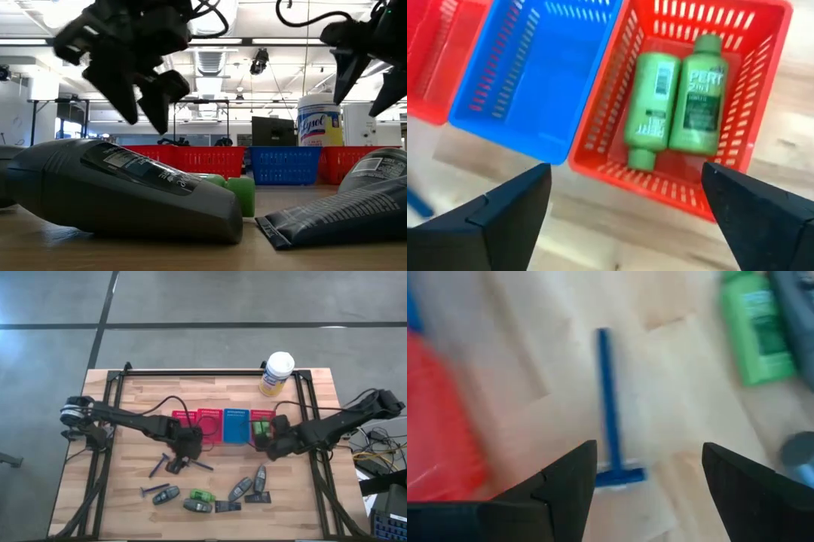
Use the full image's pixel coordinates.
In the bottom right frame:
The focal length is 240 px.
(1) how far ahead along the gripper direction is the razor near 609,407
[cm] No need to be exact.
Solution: 7 cm
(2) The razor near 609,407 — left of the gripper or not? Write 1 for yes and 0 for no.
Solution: 1
